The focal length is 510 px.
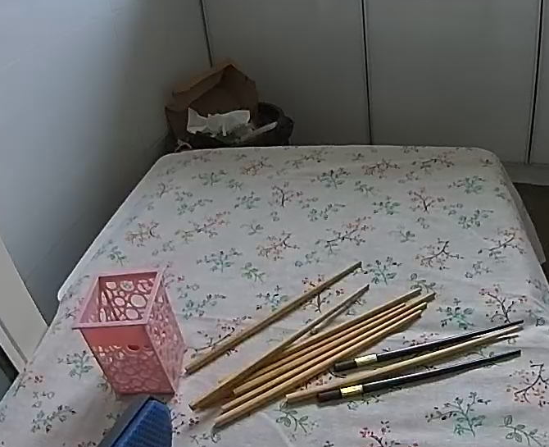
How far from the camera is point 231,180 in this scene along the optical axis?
31.86 inches

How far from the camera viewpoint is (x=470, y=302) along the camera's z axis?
51.1cm

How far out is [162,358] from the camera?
460 millimetres

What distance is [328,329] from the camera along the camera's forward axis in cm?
51.8

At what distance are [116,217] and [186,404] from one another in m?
0.41

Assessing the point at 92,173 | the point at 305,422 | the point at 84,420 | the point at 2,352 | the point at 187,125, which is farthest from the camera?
the point at 187,125

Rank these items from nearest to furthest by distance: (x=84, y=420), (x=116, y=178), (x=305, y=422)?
1. (x=305, y=422)
2. (x=84, y=420)
3. (x=116, y=178)

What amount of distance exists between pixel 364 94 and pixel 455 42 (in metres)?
0.26

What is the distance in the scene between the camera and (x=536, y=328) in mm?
458

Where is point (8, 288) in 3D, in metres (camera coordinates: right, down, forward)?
(-0.324, 0.070, 0.545)

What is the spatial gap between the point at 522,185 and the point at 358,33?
0.59 m

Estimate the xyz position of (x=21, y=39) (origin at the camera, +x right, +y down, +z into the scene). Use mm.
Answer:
(-406, -285, 683)

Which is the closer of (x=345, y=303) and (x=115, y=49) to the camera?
(x=345, y=303)

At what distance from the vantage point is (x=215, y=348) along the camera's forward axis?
515mm

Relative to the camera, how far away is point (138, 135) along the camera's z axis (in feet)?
3.35

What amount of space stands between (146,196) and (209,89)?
41.1 cm

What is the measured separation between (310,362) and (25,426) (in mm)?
314

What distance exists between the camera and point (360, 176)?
75.0 centimetres

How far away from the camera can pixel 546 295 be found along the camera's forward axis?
0.52 metres

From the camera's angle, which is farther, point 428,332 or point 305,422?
point 428,332

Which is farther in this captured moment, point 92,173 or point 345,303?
point 92,173

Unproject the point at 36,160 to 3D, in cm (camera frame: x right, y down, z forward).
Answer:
(-38.8, -10.4, 74.8)

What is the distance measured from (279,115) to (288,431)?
770mm
